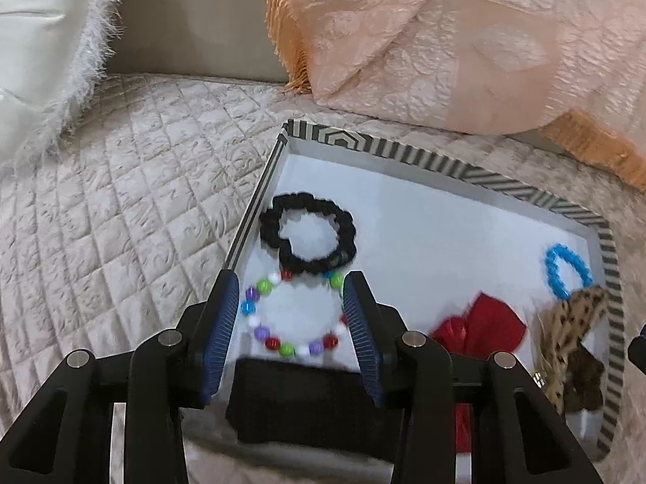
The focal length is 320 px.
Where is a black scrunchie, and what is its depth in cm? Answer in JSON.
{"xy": [343, 255], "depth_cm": 20.0}
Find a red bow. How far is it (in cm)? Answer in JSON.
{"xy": [491, 326], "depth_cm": 16.0}
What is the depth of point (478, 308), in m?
0.169
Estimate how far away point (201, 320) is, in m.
0.085
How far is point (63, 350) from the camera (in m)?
0.174
